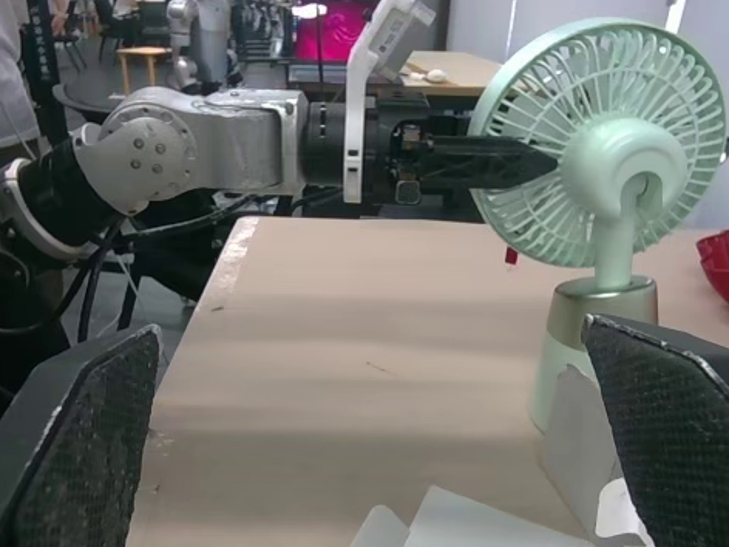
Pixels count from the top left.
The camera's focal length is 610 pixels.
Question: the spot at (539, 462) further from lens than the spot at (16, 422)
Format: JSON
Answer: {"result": true}

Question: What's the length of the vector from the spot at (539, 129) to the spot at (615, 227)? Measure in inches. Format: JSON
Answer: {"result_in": 2.8}

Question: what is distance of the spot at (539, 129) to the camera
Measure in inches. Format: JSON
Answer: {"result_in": 12.9}

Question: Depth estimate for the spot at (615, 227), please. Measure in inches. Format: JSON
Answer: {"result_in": 13.5}

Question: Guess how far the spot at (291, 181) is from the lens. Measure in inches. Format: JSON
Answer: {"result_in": 13.2}

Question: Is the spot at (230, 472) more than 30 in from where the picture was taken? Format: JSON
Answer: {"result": false}

